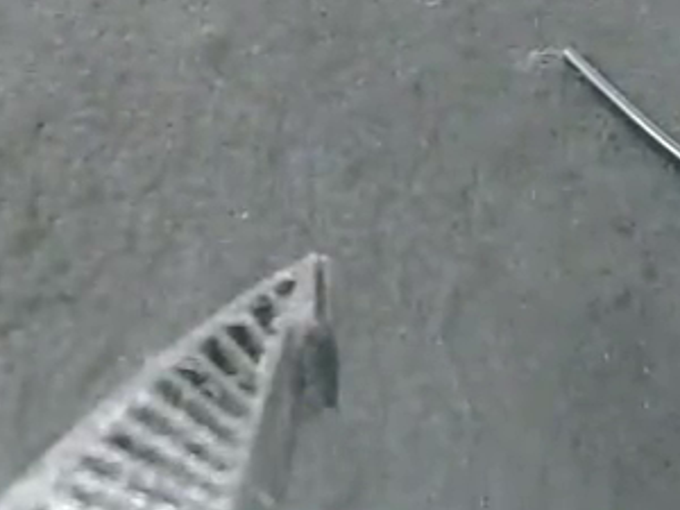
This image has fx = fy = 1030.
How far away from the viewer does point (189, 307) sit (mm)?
207 mm
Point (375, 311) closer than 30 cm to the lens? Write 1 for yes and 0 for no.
1
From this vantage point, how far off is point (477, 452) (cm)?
18.6 cm
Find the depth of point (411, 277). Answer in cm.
20.2 cm
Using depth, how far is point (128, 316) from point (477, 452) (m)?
0.073 m
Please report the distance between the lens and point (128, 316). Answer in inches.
8.2 in
